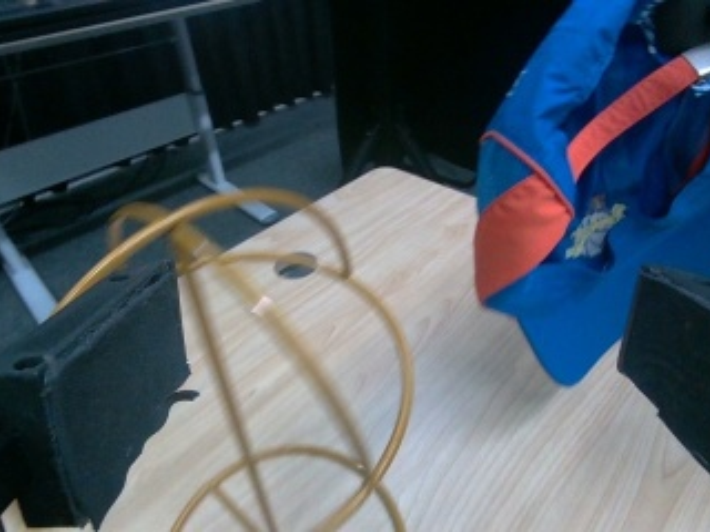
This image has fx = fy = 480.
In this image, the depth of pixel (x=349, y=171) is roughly 65.8 inches.
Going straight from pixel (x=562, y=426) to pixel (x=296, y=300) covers 10.8 inches.
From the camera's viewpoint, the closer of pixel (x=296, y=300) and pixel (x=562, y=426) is pixel (x=562, y=426).
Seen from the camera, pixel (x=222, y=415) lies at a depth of 15.7 inches.
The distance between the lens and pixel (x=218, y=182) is 74.6 inches.
